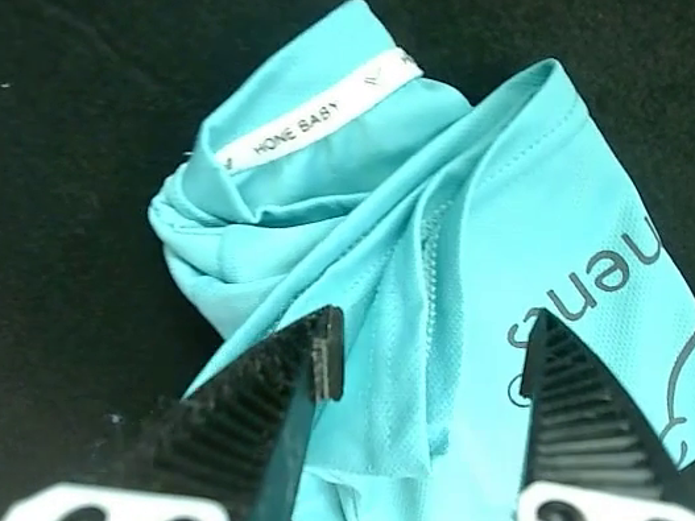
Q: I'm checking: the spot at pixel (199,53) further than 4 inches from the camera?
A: Yes
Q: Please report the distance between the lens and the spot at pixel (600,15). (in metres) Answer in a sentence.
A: Measured from the camera, the spot at pixel (600,15) is 0.186 metres away.
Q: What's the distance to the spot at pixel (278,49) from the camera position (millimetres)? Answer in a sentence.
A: Relative to the camera, the spot at pixel (278,49) sits at a depth of 192 millimetres.
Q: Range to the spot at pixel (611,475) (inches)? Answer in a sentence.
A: In camera coordinates, the spot at pixel (611,475) has a depth of 3.4 inches.
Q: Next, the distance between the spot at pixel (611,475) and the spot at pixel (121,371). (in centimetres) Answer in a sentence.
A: The real-world distance between the spot at pixel (611,475) and the spot at pixel (121,371) is approximately 18.1 centimetres.
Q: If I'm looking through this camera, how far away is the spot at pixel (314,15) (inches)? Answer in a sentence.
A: The camera sees the spot at pixel (314,15) at a depth of 7.4 inches.
